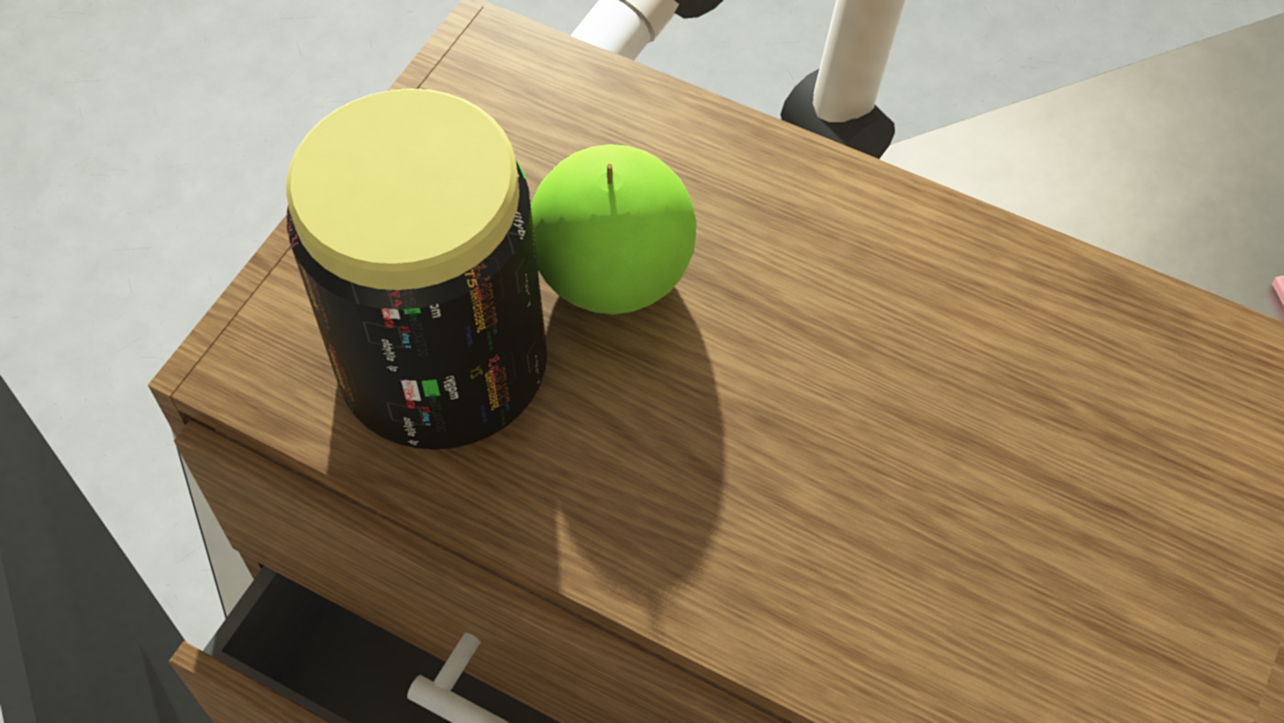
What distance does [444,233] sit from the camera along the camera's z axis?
0.534 m

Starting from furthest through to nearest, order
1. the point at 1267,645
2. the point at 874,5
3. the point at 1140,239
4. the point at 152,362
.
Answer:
1. the point at 152,362
2. the point at 1140,239
3. the point at 874,5
4. the point at 1267,645

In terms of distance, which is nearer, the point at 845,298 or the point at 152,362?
the point at 845,298

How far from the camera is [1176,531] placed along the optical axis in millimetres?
614

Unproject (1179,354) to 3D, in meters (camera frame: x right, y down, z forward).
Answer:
(0.226, -0.003, 0.657)

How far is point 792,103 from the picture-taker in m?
1.368

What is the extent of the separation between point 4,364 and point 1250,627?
84.30 inches

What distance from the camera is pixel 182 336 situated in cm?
239.0

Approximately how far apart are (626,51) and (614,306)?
1.853 feet

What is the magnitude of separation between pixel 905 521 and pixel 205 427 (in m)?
0.293

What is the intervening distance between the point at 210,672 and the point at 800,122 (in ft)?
2.637

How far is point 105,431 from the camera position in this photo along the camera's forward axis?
7.558ft

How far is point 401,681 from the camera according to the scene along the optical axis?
0.842 metres

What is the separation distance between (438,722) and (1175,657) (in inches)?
15.77

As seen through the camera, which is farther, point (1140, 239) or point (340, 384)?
point (1140, 239)

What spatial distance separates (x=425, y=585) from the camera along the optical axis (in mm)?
640

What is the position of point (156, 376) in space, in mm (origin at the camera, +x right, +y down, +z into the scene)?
(-204, 6, 654)

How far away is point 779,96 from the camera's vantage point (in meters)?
2.631

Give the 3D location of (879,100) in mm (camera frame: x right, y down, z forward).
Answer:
(400, -439, 2625)

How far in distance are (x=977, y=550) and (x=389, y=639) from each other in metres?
0.372

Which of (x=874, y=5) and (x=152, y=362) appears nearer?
(x=874, y=5)

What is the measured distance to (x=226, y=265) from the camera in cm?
245.8

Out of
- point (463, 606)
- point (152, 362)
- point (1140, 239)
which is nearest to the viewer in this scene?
point (463, 606)
